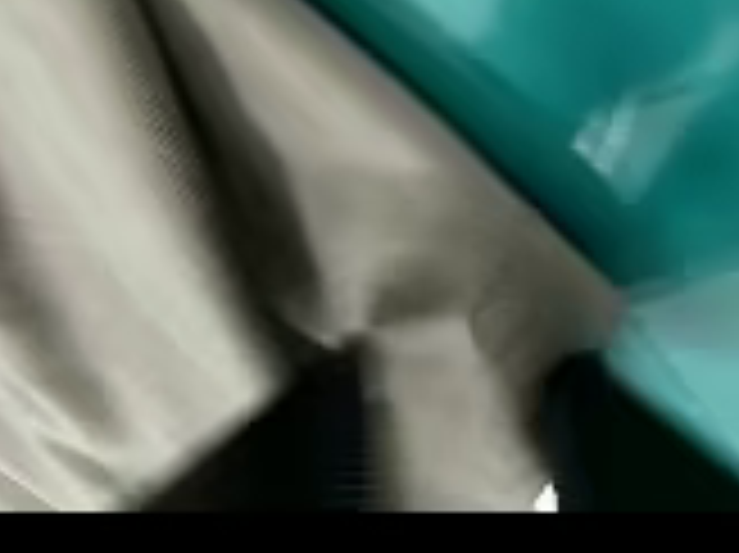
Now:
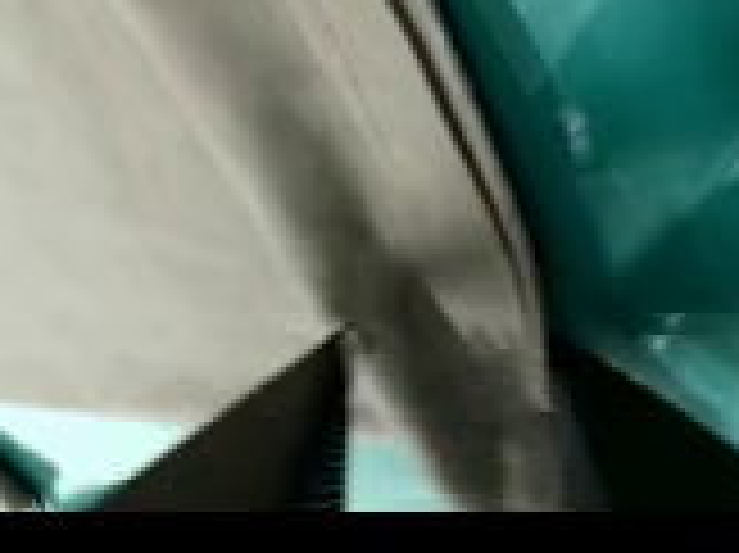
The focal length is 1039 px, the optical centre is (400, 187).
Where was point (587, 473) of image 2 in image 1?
on the gripper
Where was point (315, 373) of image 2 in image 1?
on the gripper
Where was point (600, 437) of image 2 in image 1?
on the gripper
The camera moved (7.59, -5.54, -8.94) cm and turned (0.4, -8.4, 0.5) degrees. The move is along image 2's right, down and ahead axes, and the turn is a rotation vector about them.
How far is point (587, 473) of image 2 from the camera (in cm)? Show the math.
In image 1: it moves with the camera, so can't triangulate
Estimated depth ≈ 13.6 cm
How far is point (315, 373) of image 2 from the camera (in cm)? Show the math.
In image 1: it moves with the camera, so can't triangulate
Estimated depth ≈ 14.5 cm
